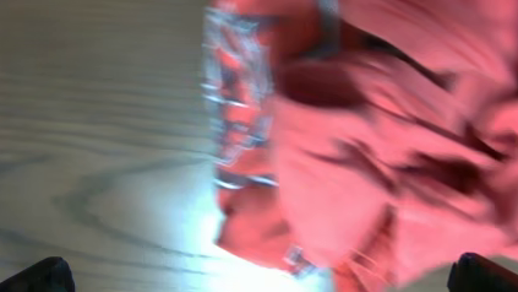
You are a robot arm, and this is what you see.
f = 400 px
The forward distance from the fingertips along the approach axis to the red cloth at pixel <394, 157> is 8.9 centimeters.
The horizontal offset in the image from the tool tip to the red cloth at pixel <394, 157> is 6.2 centimeters right.
